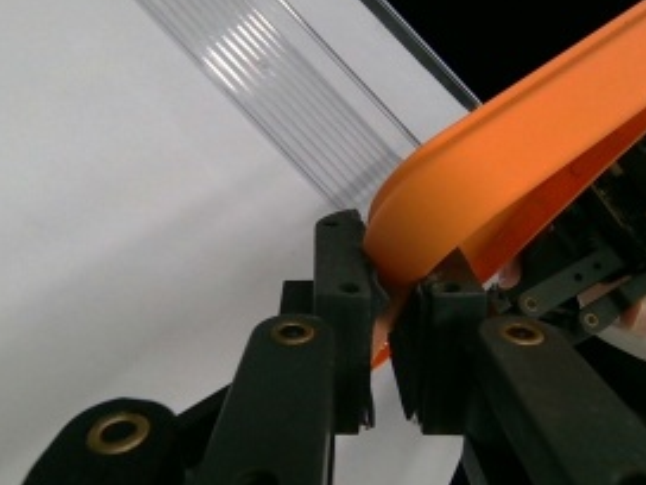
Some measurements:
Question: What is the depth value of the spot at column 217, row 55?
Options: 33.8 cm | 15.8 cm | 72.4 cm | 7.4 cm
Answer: 33.8 cm

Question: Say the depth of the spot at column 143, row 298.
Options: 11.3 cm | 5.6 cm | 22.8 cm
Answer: 22.8 cm

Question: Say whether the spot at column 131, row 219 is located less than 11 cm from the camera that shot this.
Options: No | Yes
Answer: No

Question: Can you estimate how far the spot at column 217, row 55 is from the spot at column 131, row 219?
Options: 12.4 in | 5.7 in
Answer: 5.7 in

